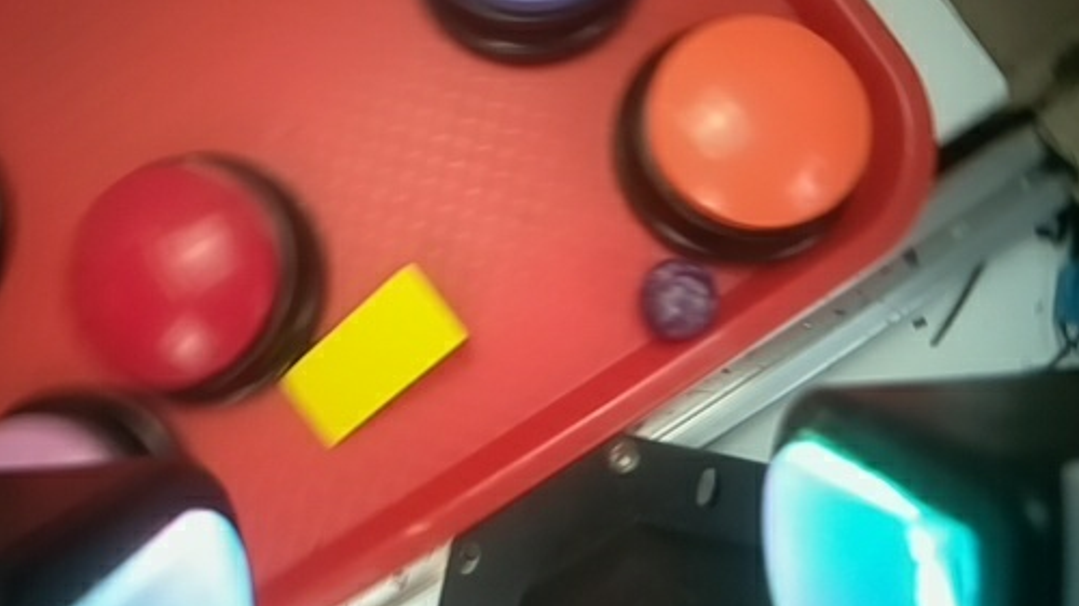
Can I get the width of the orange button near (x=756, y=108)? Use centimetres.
Maybe 7.3 cm.
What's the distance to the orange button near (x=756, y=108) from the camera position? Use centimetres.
Estimated at 22.4 cm.
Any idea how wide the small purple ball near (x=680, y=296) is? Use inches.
I'd estimate 1.0 in.
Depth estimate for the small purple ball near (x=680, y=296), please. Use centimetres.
About 23.0 cm from the camera.
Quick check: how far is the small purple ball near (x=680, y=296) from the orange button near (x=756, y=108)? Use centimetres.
I'd say 6.4 cm.
